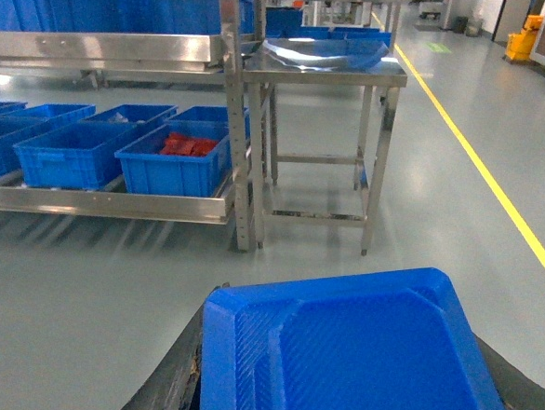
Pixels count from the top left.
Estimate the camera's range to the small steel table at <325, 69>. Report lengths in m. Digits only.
1.281
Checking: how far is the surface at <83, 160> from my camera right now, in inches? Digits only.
56.0
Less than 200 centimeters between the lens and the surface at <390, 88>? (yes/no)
yes
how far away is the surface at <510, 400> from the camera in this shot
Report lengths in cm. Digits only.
6.2
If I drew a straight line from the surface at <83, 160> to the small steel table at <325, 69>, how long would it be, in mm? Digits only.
945
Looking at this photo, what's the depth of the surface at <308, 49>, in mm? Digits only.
1567
